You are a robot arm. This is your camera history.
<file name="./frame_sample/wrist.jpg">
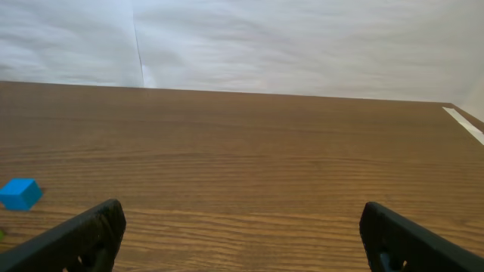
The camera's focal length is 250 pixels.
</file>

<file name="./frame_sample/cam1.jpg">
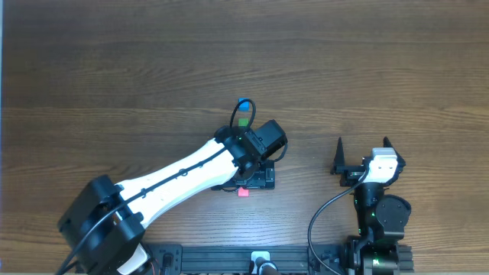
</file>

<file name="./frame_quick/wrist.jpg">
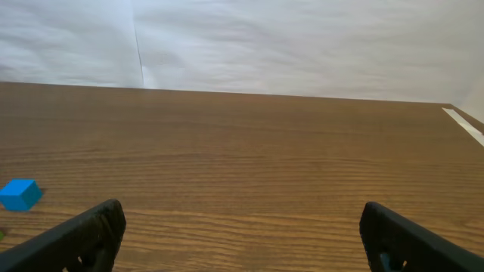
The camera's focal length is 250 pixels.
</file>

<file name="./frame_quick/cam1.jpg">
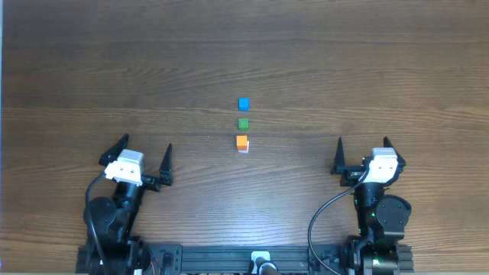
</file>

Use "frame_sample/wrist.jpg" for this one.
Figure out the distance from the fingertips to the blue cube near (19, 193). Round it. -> 32 cm
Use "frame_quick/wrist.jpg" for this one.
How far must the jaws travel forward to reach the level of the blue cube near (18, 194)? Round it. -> 14 cm
